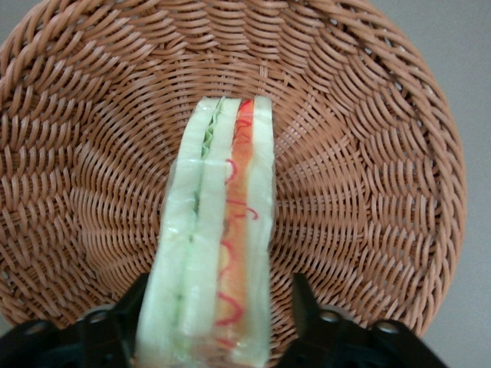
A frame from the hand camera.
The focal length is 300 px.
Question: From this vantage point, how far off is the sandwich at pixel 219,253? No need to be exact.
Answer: 12cm.

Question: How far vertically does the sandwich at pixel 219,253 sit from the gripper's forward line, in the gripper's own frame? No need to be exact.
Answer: Up 3cm.

